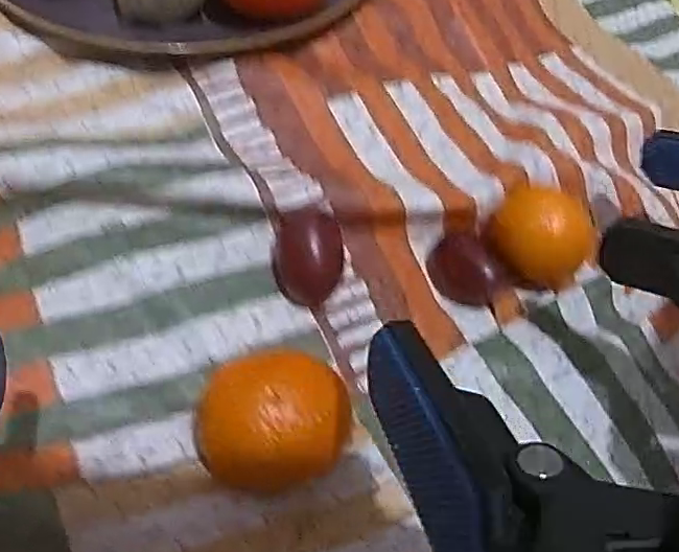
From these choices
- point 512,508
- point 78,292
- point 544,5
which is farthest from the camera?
point 544,5

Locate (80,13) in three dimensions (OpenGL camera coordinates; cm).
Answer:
(-9.3, 9.5, -20.6)

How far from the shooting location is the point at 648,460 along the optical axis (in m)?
0.17

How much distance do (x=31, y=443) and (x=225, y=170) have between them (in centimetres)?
9.9

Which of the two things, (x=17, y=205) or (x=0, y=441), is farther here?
(x=17, y=205)

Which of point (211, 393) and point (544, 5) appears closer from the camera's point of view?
point (211, 393)

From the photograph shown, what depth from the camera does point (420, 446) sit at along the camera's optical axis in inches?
3.85

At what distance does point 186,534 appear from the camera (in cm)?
14.4

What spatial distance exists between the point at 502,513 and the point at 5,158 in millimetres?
165

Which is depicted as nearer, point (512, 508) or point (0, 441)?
point (512, 508)

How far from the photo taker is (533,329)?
0.652 feet

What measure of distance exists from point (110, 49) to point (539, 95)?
17.4 centimetres

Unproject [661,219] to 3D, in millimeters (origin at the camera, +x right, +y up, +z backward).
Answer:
(129, 17, -231)

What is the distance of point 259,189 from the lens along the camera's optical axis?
189mm

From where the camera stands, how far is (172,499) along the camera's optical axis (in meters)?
0.15

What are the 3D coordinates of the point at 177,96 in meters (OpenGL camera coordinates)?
(-0.054, 0.061, -0.207)

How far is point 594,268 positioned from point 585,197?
0.085 feet

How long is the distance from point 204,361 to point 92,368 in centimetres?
3.1

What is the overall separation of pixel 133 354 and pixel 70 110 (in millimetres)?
90

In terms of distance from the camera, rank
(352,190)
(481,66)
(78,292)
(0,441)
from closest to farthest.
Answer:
1. (0,441)
2. (78,292)
3. (352,190)
4. (481,66)

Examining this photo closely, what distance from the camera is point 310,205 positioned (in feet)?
0.63

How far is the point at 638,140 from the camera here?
0.820 feet

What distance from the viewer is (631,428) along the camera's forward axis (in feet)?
0.59
